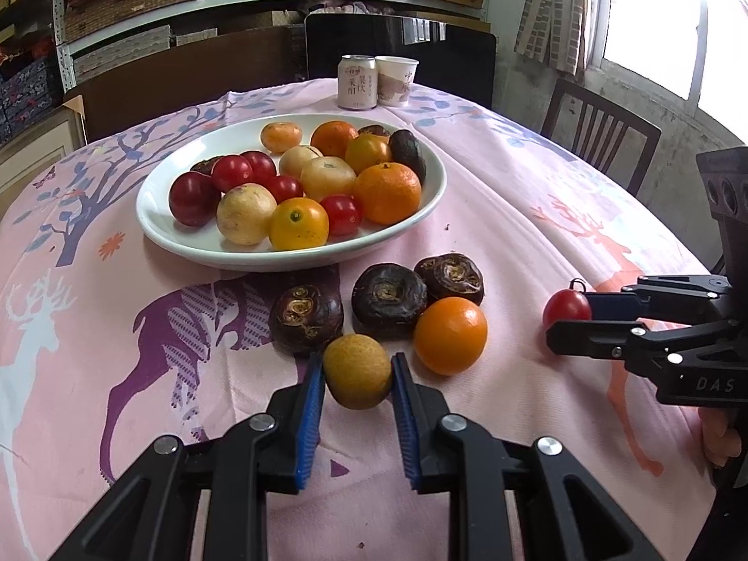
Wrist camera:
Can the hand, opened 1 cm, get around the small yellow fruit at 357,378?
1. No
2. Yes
1. No
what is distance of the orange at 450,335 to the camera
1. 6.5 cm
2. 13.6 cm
2. 13.6 cm
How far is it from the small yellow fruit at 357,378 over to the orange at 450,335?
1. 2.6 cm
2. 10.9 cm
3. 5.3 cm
3. 5.3 cm
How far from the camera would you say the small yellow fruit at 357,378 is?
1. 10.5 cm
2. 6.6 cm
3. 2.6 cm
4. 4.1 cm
1. 10.5 cm
